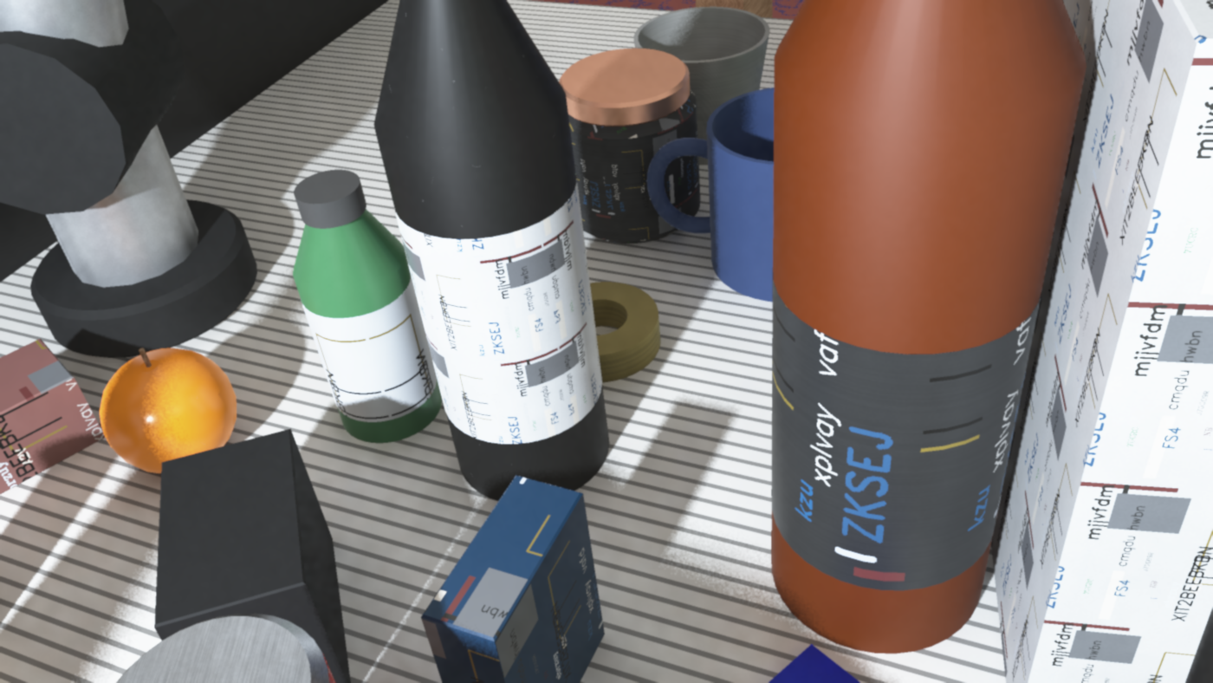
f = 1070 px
Input: Compared with the jar near (626, 139), is point (928, 555) farther from the camera?
a. Yes b. No
Output: b.
Input: Compared with point (560, 615), is the bottle near (363, 312) farther from the camera?
a. Yes b. No
Output: a.
Input: Compared with point (206, 647), is the box near (521, 594) farther from the camera?
a. No b. Yes
Output: b.
Input: Compared with point (1126, 355), is point (556, 629) farther from the camera?
a. Yes b. No
Output: a.
Input: Compared with point (1074, 333), is point (544, 37) farther from the camera?
a. Yes b. No
Output: a.
Input: How far apart, point to point, are the bottle near (363, 312) and the box near (521, 594)?
a. 39.4 cm b. 81.2 cm c. 19.1 cm d. 167.7 cm
Output: c.
Input: What's the length of the vector from point (1126, 355) to point (556, 629)?
a. 7.7 cm b. 15.4 cm c. 21.8 cm d. 10.9 cm
Output: c.
